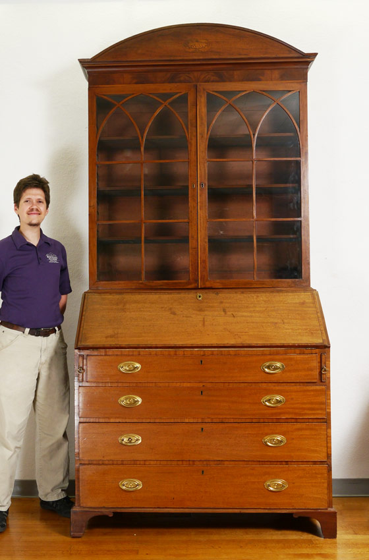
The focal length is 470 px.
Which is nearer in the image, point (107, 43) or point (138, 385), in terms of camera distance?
point (138, 385)

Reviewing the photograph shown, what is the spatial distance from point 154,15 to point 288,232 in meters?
1.56

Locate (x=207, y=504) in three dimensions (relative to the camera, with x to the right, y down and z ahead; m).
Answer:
(0.11, 1.04, 2.20)

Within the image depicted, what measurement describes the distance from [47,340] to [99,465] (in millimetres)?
659

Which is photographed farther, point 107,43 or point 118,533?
point 107,43

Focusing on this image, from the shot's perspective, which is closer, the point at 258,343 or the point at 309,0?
the point at 258,343

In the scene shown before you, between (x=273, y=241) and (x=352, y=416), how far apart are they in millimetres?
1193

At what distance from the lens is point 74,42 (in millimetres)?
2826

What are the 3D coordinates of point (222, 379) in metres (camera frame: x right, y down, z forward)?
(0.18, 0.46, 2.21)

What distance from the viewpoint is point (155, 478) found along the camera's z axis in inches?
87.0

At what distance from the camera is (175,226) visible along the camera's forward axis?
2.41 meters

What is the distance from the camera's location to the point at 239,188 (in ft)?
7.92

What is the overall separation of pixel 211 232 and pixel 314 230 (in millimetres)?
741

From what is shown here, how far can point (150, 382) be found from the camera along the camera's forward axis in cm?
222

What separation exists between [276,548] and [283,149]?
1.89m

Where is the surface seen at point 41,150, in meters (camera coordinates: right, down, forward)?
(-0.85, -0.77, 2.83)

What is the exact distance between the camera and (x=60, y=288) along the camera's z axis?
259cm

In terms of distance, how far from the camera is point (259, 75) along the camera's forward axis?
2371 mm

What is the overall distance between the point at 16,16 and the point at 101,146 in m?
1.14

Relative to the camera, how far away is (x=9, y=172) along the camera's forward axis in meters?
2.83

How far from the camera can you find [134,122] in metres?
2.42
